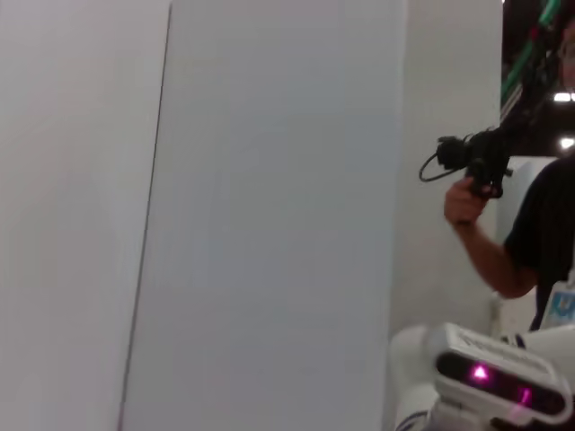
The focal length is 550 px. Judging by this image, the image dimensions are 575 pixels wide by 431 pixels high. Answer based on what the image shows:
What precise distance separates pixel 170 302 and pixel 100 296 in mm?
122

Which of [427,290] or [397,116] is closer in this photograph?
[397,116]

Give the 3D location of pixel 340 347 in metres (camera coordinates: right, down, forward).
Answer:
(0.084, 0.183, 0.775)

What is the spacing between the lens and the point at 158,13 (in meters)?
0.84

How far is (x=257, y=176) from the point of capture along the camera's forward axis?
2.704ft

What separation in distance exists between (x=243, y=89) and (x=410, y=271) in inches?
30.16

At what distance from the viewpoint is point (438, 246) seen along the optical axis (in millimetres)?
1417

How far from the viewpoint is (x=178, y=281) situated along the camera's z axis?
0.83 meters

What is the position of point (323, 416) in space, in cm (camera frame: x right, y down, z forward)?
(5.9, 27.8, 77.0)

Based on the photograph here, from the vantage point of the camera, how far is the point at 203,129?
84.3 cm

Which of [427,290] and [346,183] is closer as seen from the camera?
[346,183]

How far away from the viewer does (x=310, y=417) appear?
773mm

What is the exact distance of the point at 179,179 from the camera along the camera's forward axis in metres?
0.84

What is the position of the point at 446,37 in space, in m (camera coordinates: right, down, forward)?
(0.461, -0.505, 1.540)

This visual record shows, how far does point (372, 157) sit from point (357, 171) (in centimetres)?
3.0

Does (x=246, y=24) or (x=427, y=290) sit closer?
(x=246, y=24)

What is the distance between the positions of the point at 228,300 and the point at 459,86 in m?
1.02

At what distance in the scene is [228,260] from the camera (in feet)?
2.69

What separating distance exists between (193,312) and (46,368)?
9.26 inches

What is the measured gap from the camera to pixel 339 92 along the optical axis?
820 millimetres

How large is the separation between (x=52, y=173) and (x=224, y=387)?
1.263 feet

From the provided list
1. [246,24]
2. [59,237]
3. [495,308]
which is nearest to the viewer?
[59,237]

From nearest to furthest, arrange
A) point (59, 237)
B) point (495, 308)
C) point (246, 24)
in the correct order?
point (59, 237) < point (246, 24) < point (495, 308)
